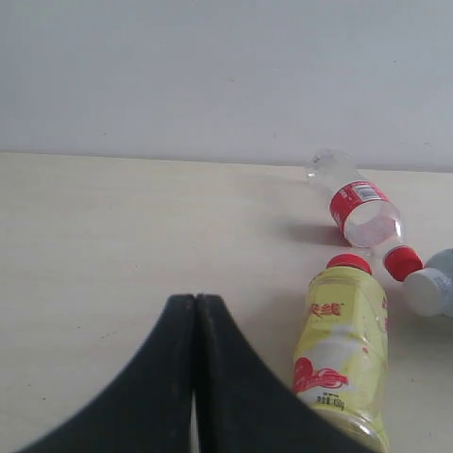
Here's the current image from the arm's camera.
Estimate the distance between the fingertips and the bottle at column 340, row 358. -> around 21.6 cm
